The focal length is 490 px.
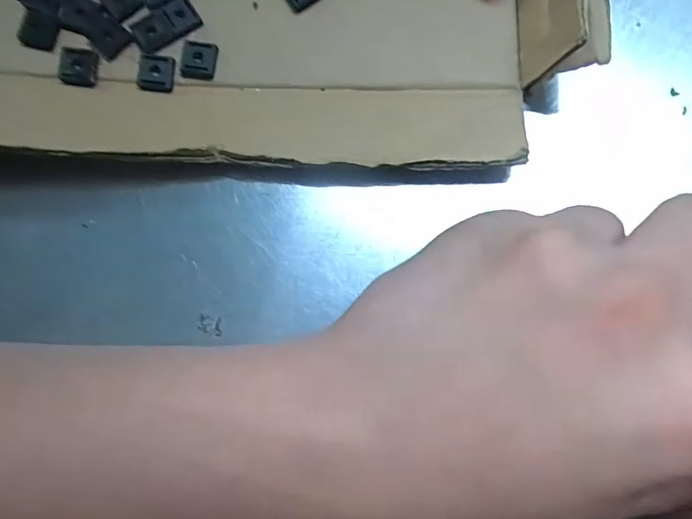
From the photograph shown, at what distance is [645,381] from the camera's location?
96 millimetres

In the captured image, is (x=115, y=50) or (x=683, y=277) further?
(x=115, y=50)

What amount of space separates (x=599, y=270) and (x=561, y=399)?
2.8 centimetres

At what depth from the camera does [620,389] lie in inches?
3.83

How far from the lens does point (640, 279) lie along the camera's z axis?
3.99 inches

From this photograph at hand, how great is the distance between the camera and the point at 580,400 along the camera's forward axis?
0.099 metres

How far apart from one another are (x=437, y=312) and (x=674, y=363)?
0.049 metres

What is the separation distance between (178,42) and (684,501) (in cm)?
22.9

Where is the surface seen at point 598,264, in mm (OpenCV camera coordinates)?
(55, 1, 105)

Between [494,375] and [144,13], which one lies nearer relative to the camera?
[494,375]

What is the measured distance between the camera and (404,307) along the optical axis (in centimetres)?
12.4

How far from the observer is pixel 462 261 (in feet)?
0.403

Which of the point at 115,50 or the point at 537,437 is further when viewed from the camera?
the point at 115,50

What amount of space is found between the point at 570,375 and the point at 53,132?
19.7cm

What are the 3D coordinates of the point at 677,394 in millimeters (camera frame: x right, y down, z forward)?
(65, 27, 96)

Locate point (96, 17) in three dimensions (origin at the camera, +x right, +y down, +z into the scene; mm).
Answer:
(-99, -96, 194)

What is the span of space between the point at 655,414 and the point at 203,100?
180 millimetres

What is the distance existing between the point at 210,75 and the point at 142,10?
0.128ft

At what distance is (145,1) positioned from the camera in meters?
0.196

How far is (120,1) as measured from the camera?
0.195 meters

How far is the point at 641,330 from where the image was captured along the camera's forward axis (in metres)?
0.098
